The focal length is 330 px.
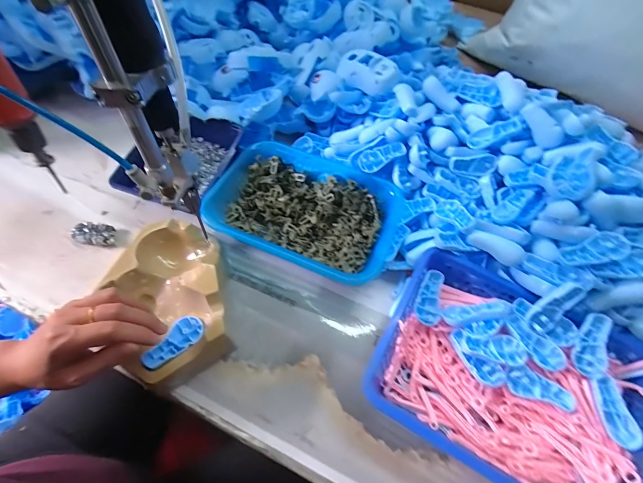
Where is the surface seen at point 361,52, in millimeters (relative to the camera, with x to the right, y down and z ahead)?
(67, -316, 548)

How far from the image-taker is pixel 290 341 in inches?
16.22

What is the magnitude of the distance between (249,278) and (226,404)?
160 mm

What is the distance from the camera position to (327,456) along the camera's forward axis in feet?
1.143

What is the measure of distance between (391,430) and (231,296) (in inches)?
9.88

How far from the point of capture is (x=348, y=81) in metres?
0.551

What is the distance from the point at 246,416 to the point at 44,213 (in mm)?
438

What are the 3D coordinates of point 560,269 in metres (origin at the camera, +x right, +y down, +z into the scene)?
(0.284, 0.033, 0.387)

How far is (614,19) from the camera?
0.554m

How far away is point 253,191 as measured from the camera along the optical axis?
49.9 centimetres

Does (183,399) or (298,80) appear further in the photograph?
(298,80)

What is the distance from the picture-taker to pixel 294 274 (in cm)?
45.5

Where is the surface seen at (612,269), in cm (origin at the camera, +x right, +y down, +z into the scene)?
(33.6, 3.2, 37.8)

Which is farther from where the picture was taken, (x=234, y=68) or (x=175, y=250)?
(x=234, y=68)

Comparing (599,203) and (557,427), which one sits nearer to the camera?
(557,427)

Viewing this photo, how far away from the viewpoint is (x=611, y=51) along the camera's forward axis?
575 mm

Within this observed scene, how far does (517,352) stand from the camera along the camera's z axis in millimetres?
368

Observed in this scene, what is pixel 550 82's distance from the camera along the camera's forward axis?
0.651 metres

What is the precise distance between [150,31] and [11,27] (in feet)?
1.835

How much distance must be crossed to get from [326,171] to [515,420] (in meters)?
0.409

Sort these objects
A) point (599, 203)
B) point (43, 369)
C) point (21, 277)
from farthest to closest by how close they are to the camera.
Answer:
point (21, 277), point (599, 203), point (43, 369)

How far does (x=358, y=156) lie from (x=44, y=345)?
42.6cm

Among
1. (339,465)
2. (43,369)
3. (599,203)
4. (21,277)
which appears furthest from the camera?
(21,277)
